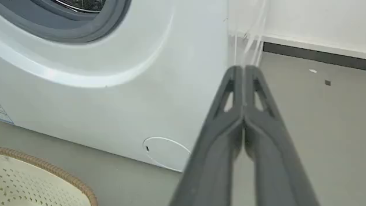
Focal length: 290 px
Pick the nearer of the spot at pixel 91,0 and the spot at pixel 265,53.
The spot at pixel 91,0
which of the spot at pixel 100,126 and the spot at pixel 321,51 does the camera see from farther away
The spot at pixel 321,51
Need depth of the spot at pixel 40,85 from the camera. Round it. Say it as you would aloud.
Sixty centimetres
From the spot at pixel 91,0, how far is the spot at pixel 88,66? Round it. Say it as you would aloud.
Fourteen centimetres
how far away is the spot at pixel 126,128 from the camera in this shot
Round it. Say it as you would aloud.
Sixty centimetres
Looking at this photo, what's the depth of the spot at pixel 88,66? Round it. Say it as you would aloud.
Fifty-four centimetres
